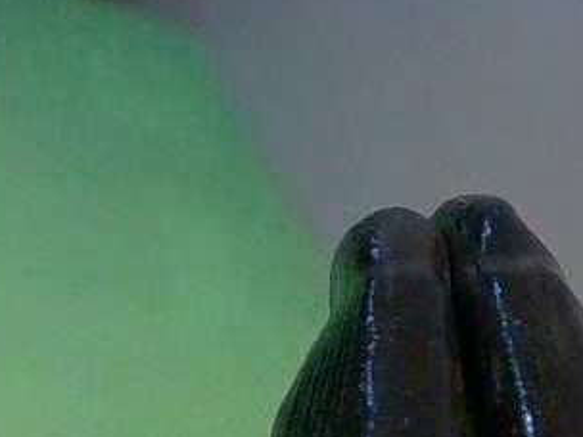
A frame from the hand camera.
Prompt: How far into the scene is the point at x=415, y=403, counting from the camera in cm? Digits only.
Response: 6.1

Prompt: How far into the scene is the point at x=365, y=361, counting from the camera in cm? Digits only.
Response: 6.5

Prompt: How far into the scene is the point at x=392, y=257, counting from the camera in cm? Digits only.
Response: 7.8

